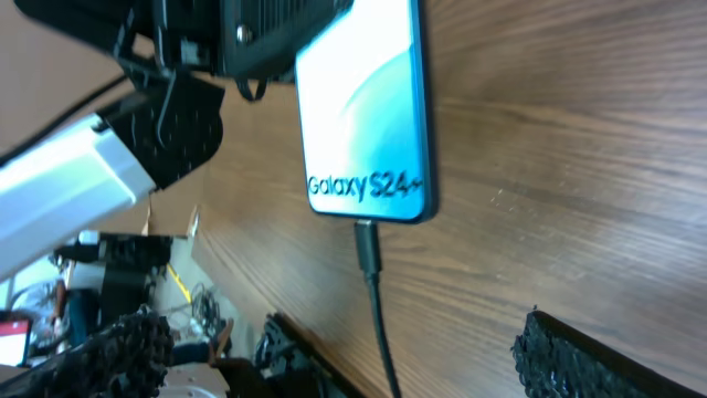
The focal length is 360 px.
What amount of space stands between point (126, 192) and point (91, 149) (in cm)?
3.2

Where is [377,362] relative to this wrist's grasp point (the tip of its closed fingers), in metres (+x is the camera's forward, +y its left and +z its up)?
(0.335, -0.033, -0.163)

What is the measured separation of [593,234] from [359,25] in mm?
268

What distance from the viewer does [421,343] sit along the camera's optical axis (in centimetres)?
39.0

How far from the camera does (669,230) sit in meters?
0.26

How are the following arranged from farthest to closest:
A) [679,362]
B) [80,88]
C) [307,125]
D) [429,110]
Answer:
1. [80,88]
2. [679,362]
3. [307,125]
4. [429,110]

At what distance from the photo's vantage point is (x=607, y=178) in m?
0.28

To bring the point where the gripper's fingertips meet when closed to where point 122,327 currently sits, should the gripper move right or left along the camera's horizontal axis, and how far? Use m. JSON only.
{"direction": "left", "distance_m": 0.050}

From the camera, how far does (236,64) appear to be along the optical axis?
16.9 centimetres

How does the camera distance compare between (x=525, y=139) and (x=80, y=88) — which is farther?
(x=80, y=88)

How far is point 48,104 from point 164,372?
0.75 m

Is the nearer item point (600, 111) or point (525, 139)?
point (600, 111)

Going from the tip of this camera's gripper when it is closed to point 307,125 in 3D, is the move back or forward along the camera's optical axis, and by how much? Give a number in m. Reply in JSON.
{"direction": "forward", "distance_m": 0.065}

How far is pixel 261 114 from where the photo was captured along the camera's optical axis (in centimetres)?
69.8

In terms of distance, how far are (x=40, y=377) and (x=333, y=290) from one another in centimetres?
45.1

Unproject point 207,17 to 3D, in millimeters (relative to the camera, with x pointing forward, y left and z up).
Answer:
(163, 66, 83)

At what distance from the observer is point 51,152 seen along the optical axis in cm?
20.1

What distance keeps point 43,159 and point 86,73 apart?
0.60 meters

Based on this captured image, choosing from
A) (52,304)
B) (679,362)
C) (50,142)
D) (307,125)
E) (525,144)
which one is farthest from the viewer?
(52,304)

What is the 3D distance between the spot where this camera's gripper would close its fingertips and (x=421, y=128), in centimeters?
6.2

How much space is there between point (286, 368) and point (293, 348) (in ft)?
0.09

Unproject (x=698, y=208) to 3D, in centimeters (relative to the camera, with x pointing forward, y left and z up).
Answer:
(24.6, -24.1, -0.8)

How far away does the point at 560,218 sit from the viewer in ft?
1.00

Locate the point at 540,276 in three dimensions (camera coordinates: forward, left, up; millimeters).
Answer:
(312, -166, -69)

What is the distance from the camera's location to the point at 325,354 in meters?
0.50

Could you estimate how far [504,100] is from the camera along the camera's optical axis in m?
0.35

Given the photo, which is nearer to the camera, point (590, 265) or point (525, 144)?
point (590, 265)
